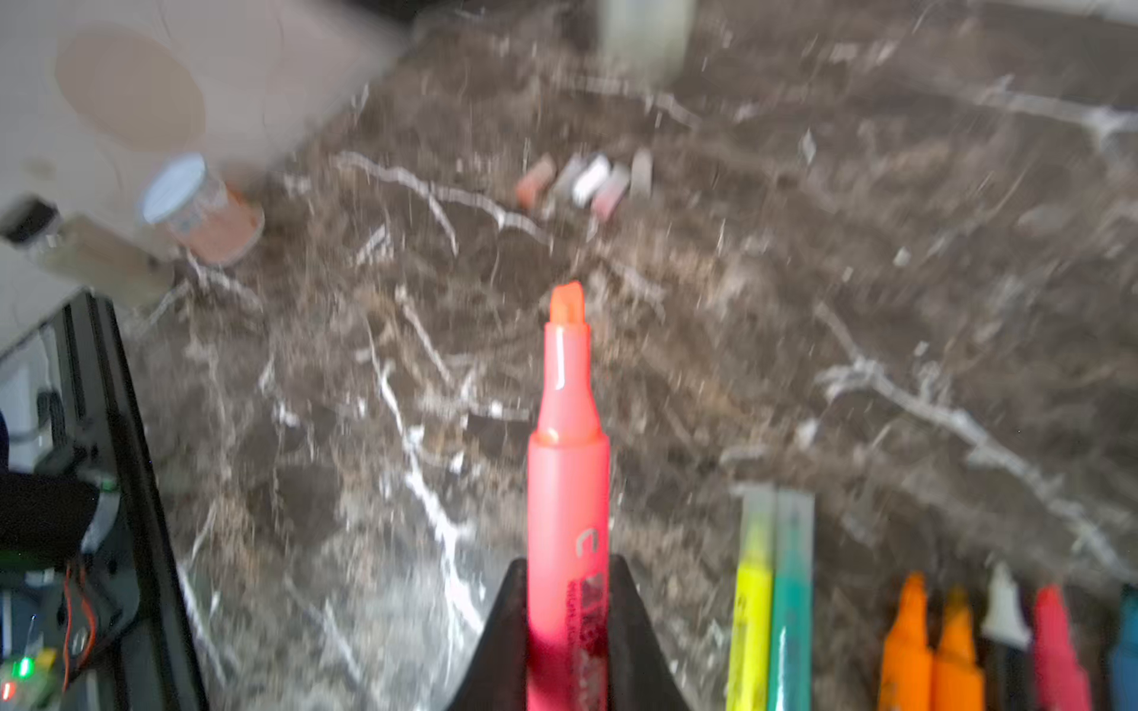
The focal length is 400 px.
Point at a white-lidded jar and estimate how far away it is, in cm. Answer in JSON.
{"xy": [197, 208], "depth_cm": 36.9}
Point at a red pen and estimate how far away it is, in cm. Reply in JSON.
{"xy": [567, 444], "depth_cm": 7.1}
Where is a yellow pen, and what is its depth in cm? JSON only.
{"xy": [751, 591], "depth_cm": 18.1}
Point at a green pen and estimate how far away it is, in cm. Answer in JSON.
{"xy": [792, 591], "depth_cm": 17.7}
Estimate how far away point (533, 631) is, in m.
0.074
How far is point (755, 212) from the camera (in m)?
0.278
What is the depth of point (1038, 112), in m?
0.257
